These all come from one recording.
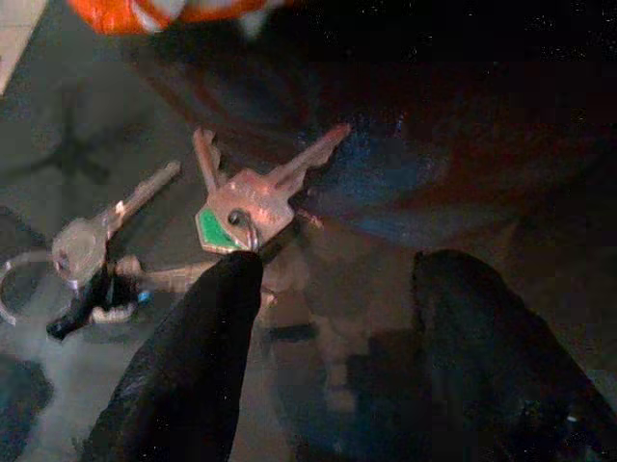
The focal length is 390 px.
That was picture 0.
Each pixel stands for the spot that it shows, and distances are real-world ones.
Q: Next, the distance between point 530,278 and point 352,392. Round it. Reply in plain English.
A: My estimate is 0.06 metres.
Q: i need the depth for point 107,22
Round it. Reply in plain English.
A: It's about 0.15 metres away.
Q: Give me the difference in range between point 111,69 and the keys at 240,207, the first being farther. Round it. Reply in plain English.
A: 0.04 metres more distance.
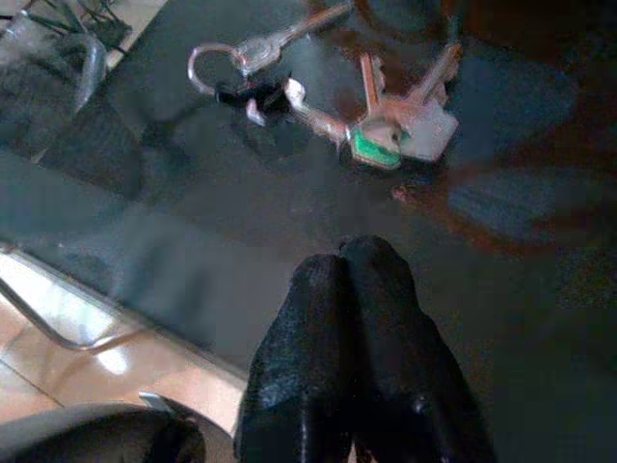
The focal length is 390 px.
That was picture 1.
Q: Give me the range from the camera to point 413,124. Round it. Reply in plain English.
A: It's about 0.13 metres away.
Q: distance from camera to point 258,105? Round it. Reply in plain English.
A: Depth: 0.15 metres.
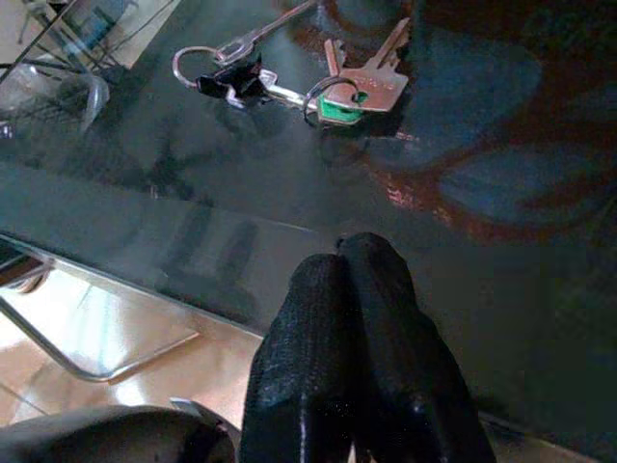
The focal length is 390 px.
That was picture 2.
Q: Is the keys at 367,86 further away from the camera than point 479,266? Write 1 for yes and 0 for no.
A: 1
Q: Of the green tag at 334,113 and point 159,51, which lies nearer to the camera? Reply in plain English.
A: The green tag at 334,113.
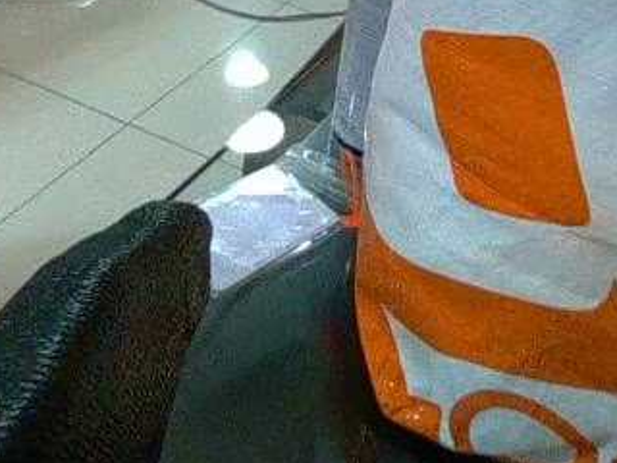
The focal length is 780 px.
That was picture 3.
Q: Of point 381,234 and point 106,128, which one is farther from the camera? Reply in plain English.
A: The more distant is point 106,128.
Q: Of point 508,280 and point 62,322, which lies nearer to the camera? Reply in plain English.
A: That's point 62,322.
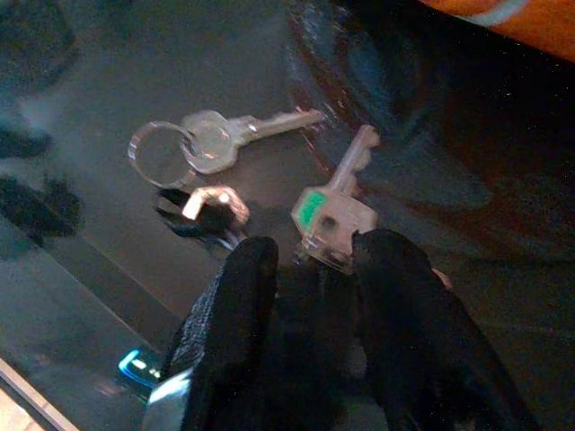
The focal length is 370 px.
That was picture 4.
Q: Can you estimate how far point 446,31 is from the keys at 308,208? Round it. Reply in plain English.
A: approx 0.10 metres
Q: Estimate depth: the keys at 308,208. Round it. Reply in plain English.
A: Roughly 0.13 metres.
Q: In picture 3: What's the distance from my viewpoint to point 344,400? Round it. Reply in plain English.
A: Looks like 0.36 metres.
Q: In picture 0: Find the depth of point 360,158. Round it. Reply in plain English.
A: Depth: 0.13 metres.
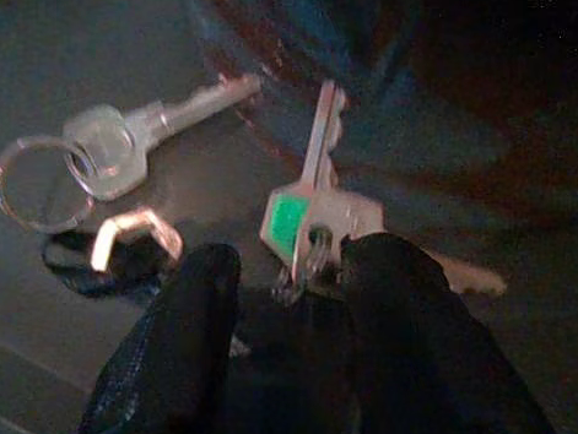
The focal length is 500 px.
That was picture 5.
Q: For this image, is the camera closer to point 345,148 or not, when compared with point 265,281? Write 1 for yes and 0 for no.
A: 0
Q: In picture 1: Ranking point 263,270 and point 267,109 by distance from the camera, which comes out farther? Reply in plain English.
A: It would be point 267,109.
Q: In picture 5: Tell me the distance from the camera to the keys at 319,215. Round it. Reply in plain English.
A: It's about 0.12 metres away.
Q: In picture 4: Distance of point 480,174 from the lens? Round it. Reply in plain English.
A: Around 0.14 metres.
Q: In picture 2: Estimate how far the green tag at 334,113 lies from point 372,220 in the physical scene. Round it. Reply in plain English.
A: About 0.04 metres apart.
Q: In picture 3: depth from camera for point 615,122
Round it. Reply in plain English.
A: Approximately 0.22 metres.
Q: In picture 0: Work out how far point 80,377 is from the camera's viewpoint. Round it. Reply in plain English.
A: The camera is 0.13 metres from point 80,377.
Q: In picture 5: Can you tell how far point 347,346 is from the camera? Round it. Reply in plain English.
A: About 0.11 metres from the camera.
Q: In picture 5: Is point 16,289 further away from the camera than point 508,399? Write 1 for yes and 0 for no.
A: 1
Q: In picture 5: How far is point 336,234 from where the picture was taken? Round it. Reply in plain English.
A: Somewhere near 0.12 metres.
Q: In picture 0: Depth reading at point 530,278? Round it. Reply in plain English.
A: About 0.10 metres from the camera.
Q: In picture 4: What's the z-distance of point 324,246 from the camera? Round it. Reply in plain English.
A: Roughly 0.12 metres.
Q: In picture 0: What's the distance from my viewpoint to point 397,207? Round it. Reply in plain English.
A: Looks like 0.12 metres.
